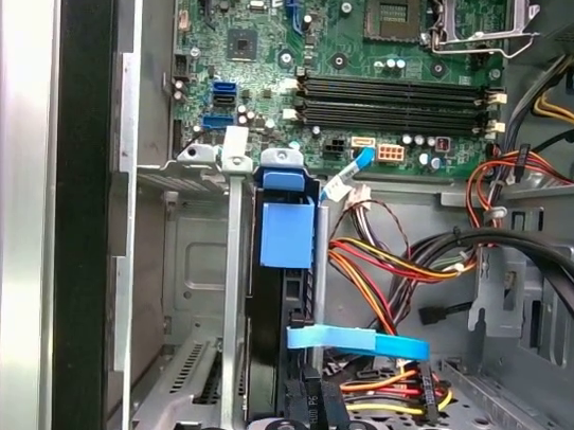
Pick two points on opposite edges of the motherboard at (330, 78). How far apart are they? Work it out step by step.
Actual size ≈ 24.2 cm
Endpoints: (173, 78), (501, 78)
Apparent size = 501 - 173 = 328 px
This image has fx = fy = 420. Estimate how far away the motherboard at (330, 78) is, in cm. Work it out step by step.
Depth = focal length × actual size / apparent size = 420 × 24.2 / 328 = 31.0 cm
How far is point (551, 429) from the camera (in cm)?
23.2
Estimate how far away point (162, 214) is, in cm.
31.0
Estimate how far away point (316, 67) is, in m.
0.305
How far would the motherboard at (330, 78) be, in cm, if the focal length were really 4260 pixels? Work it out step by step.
Depth = focal length × actual size / apparent size = 4260 × 24.2 / 328 = 314.3 cm
